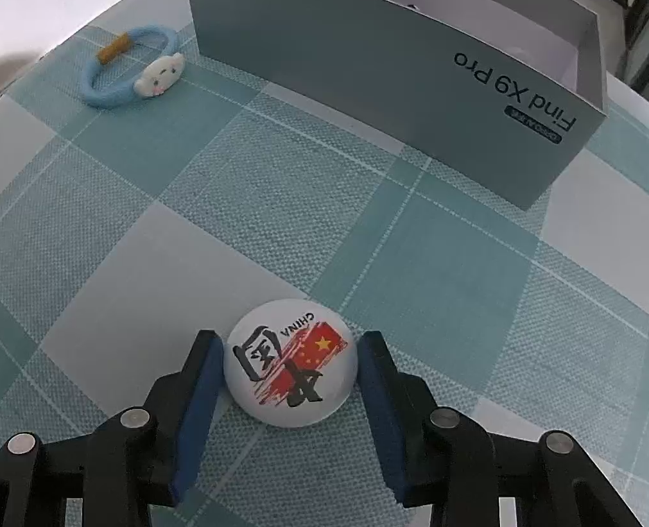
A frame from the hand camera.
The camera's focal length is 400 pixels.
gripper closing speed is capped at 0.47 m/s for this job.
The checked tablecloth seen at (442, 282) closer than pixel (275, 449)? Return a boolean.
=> false
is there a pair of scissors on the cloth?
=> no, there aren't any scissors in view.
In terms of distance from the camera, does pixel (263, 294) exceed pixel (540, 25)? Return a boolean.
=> false
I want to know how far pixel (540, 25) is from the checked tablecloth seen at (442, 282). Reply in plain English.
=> The distance separating pixel (540, 25) and the checked tablecloth seen at (442, 282) is roughly 15.0 centimeters.
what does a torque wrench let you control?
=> how tightly a bolt is turned
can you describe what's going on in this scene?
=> a black two-fingered gripper is positioned around a round white badge with a red flag design on a teal and white checked cloth. a grey box with printed lettering sits at the top right, and a light blue band with a little white face charm lies at the top left.
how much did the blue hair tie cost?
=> can't tell from the photo
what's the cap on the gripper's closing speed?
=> it's capped at 0.47 m/s.
